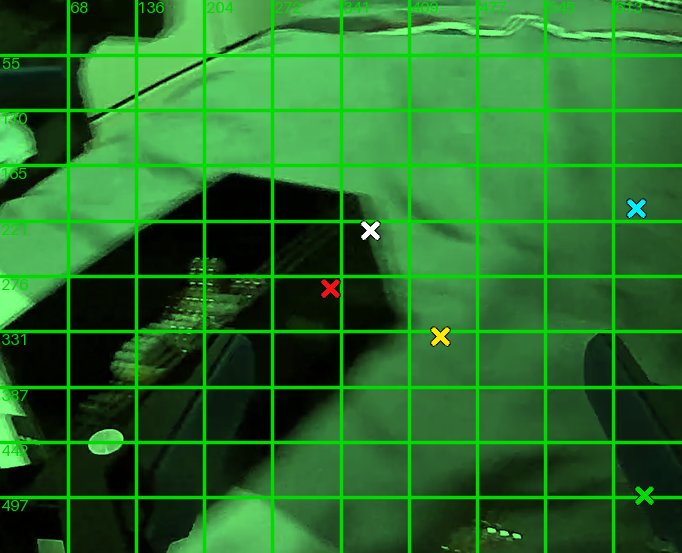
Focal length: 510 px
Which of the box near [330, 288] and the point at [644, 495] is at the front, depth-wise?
The point at [644, 495]
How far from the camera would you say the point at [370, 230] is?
0.223 m
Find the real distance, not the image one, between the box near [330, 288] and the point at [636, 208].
0.186 m
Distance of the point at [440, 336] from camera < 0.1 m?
No
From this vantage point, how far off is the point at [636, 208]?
0.261 m
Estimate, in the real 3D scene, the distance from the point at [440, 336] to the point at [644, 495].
0.152 m
